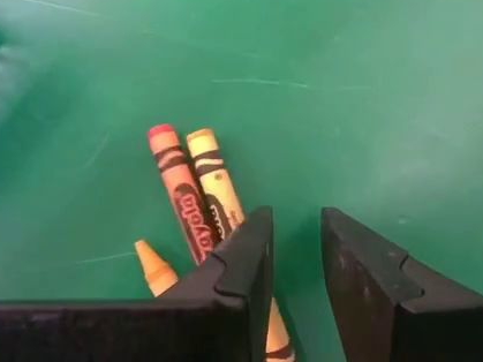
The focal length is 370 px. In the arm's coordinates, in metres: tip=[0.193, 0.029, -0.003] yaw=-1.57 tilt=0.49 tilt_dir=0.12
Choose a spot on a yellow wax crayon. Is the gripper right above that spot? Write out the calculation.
Yellow wax crayon: at (216, 182)
Where the gripper would land: (297, 221)
Gap right in the image ≈ -0.025 m
Gap up in the image ≈ 0.012 m
Image right, in the arm's axes = (cos(yaw), sin(yaw)) = (cos(-1.57), sin(-1.57)) = (0.001, -1.000)
Image up, in the arm's axes = (-sin(yaw), cos(yaw)) = (1.000, 0.001)
Move = gap right × image right + gap up × image up = -0.025 × (0.001, -1.000) + 0.012 × (1.000, 0.001) = (0.012, 0.025) m
Goal = tip + move = (0.193, 0.029) + (0.012, 0.025) = (0.205, 0.054) m
Length of the move = √(0.012² + 0.025²) = 0.028 m
Lined up (within 0.02 m)? 0.028 ≥ 0.02, so no
